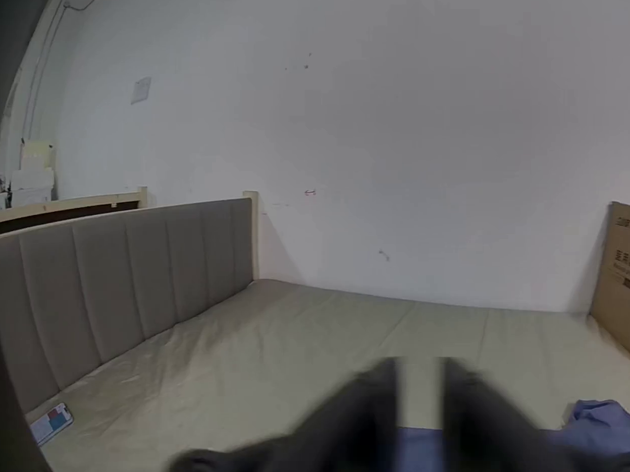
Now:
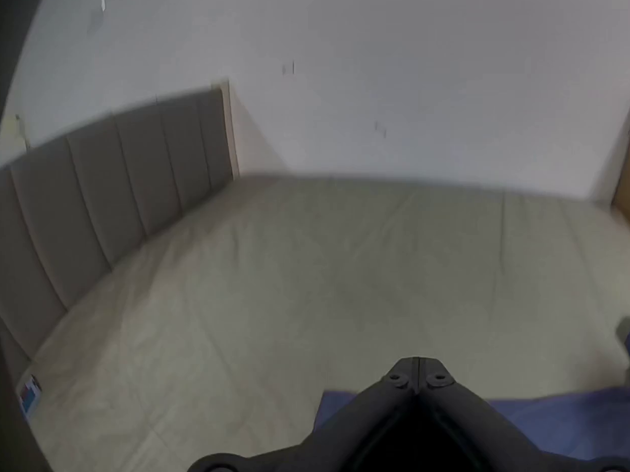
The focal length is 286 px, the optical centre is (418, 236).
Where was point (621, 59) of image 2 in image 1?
[591, 182]
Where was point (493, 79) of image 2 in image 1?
[479, 214]
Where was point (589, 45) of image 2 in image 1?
[562, 175]
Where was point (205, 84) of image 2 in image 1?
[237, 194]
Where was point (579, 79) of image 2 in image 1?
[554, 206]
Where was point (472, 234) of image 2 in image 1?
[454, 349]
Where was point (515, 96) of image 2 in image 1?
[497, 227]
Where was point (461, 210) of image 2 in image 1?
[448, 328]
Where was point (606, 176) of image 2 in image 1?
[582, 288]
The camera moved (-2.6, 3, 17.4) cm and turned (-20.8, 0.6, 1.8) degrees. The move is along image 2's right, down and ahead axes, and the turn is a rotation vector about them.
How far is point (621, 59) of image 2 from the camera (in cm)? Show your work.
In image 1: (591, 182)
Lens distortion: too large to triangulate
Depth ≈ 71.8 cm
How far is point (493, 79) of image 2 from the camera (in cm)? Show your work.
In image 1: (479, 214)
Lens distortion: too large to triangulate
Depth ≈ 81.3 cm
